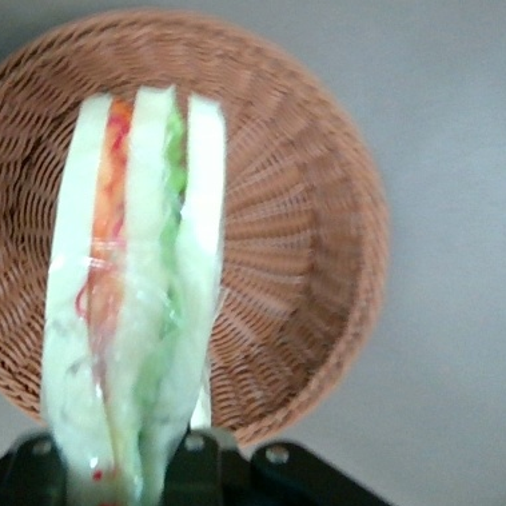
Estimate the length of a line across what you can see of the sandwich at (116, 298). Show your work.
Actual span: about 4.2 cm
Edges: (47, 294), (218, 305)
Span in pixels = sqrt((218 - 47)^2 + (305 - 294)^2) = 171 px
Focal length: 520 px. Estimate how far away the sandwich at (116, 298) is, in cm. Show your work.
Distance = focal length * actual span / span in pixels = 520 * 4.2 / 171 = 12.8 cm
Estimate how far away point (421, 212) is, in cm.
36.3
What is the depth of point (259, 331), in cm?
37.3
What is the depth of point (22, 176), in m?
0.37
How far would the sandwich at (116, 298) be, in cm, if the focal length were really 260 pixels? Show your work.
Distance = focal length * actual span / span in pixels = 260 * 4.2 / 171 = 6.4 cm
